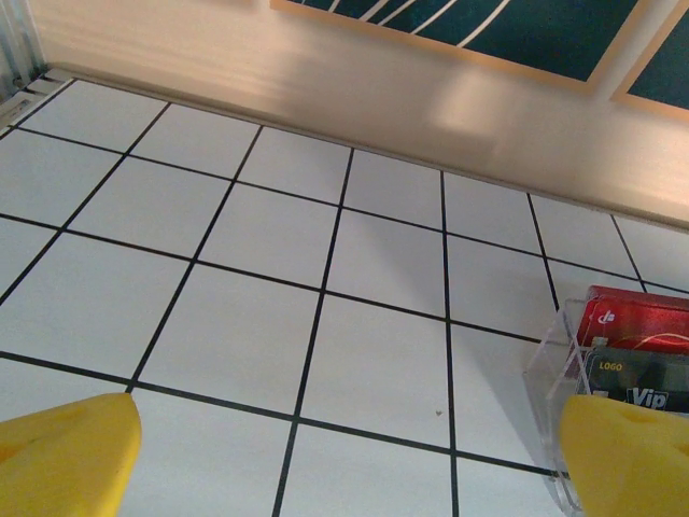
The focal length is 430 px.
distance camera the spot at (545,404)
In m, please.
~0.287 metres
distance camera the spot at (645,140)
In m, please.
~0.449 metres
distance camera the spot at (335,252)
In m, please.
~0.354 metres
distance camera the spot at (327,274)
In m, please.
~0.337 metres
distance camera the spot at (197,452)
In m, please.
~0.234 metres
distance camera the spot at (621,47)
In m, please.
~0.392 metres
